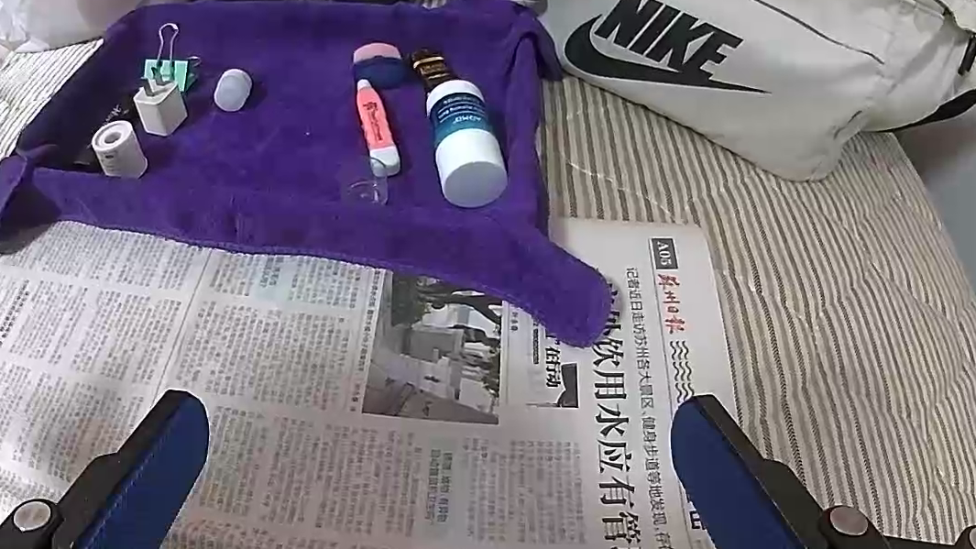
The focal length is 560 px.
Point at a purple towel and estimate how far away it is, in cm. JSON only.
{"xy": [263, 154], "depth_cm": 33.7}
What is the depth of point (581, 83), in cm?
40.8
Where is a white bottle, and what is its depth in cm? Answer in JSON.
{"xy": [466, 149], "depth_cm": 29.3}
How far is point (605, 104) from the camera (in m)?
0.39
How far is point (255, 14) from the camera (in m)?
0.41
